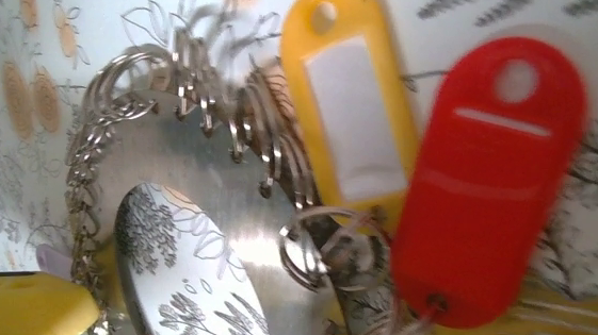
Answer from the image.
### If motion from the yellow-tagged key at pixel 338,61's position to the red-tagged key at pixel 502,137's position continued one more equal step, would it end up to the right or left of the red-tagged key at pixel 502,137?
right

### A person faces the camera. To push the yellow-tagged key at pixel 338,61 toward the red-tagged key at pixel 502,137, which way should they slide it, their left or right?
left

